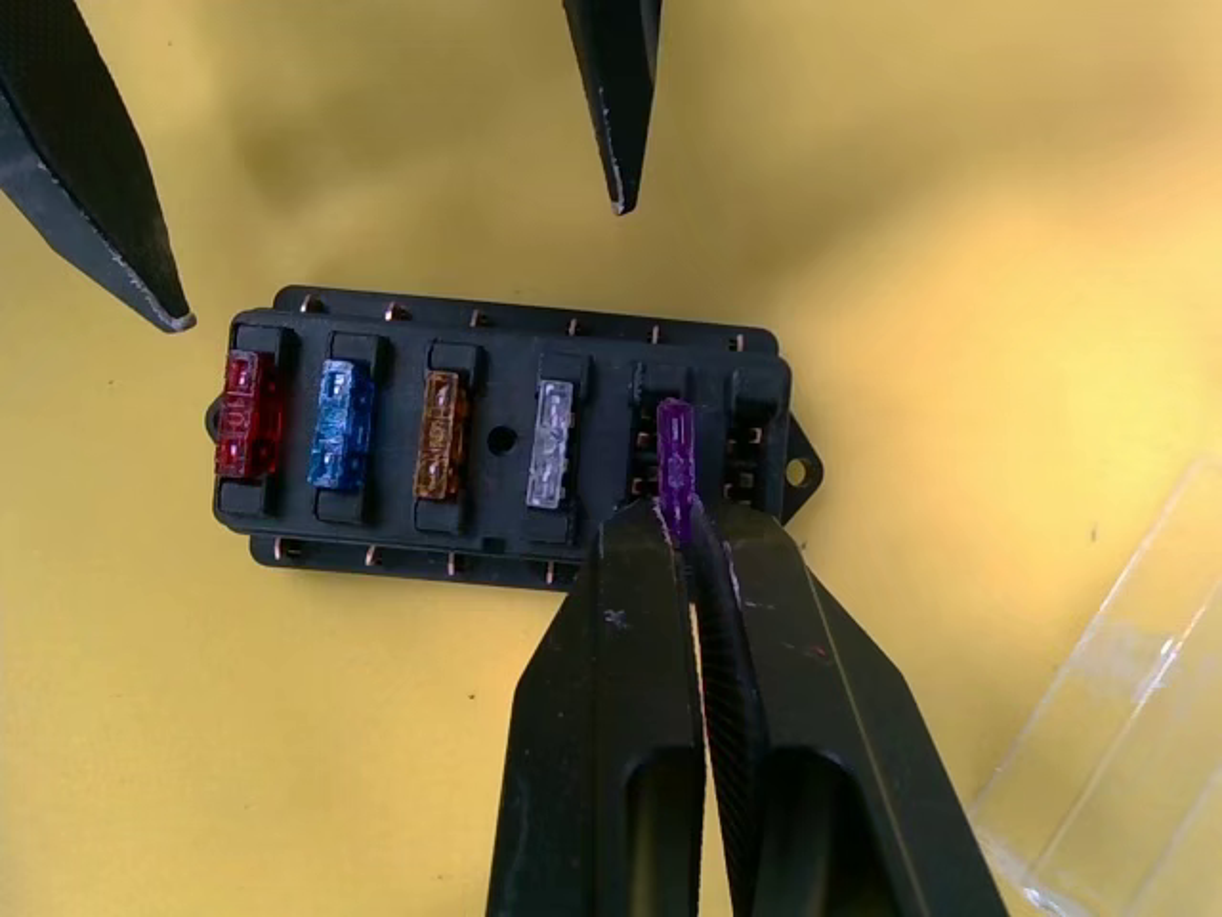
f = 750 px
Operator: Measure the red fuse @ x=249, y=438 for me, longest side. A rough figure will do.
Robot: approx. 0.02m
